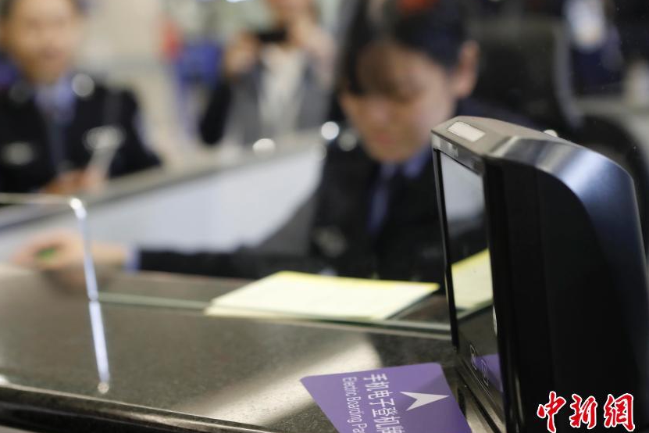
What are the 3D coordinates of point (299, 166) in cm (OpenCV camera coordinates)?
(-7, -13, 210)

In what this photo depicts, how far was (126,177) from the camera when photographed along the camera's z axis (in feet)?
9.09

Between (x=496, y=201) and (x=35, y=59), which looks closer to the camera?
(x=496, y=201)

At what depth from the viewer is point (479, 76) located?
130cm

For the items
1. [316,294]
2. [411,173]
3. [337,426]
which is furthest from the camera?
[411,173]

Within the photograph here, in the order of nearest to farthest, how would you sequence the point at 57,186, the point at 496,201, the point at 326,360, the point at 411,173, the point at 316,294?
the point at 496,201 → the point at 326,360 → the point at 316,294 → the point at 411,173 → the point at 57,186

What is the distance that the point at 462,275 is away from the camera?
0.55m

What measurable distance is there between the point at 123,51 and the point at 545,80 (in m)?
3.79

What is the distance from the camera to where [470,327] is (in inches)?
21.6

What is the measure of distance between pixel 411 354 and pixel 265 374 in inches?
4.7

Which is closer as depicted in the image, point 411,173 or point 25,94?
point 411,173

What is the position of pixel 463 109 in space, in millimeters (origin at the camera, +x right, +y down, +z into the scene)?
(204, -158, 1180)

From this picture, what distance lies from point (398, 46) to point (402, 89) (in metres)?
0.08

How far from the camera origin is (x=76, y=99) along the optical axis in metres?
2.97

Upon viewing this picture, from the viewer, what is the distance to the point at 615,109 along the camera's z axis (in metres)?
1.21

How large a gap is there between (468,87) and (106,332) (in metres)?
0.74

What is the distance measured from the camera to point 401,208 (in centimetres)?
138

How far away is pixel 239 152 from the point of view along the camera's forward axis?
270 cm

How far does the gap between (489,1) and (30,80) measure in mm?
1746

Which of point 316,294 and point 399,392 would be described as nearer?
point 399,392

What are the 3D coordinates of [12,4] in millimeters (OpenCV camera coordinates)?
(-1117, -758, 2838)

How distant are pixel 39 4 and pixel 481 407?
2.66 m

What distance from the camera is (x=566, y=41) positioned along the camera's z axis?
1.38 meters
